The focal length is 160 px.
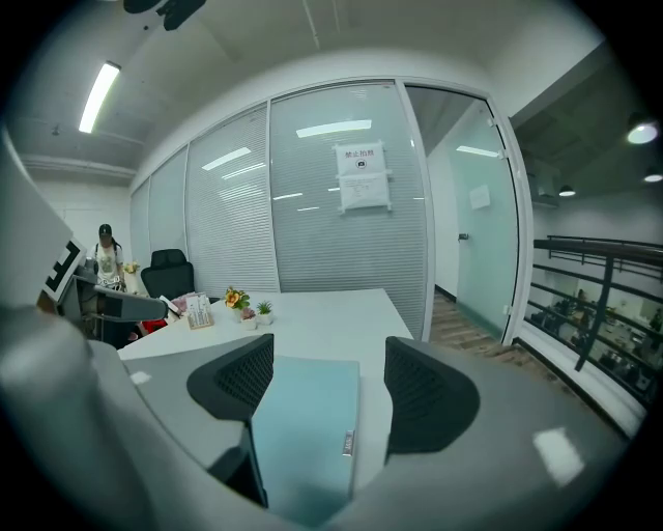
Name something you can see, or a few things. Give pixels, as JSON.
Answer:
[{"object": "folder", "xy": [305, 425]}]

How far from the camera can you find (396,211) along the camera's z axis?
37.16 inches

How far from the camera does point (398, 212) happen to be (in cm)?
94.3

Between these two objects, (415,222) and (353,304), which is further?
(415,222)

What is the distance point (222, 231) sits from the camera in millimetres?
1184

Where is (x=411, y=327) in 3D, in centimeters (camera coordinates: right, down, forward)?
(60.7, 48.2, 103.8)

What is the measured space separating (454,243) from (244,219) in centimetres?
241.6

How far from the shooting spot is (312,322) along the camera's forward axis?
553mm

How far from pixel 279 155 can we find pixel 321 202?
511 mm

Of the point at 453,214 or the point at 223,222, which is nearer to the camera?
the point at 223,222

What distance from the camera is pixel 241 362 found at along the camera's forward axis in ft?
0.198

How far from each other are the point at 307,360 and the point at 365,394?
12.9 cm

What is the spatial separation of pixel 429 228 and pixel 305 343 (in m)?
0.977

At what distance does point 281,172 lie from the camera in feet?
3.359

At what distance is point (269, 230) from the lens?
1.092 m

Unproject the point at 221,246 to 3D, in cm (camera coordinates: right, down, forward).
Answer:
(-94.5, -13.8, 120.6)

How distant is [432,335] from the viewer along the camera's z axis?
137.2 centimetres

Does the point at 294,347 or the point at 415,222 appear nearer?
the point at 294,347
